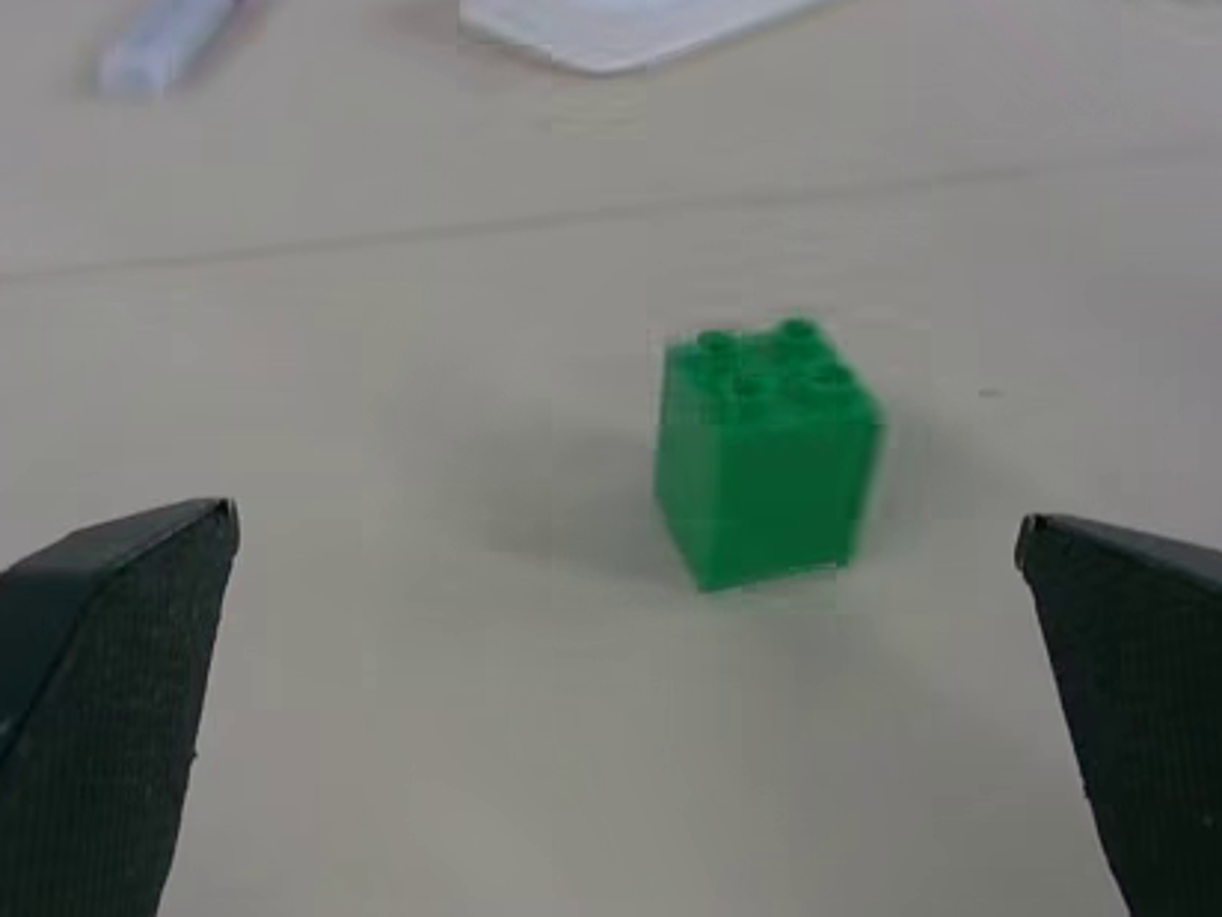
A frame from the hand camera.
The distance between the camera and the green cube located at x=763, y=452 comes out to 199 mm.
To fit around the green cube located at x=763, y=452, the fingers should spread 43 mm.
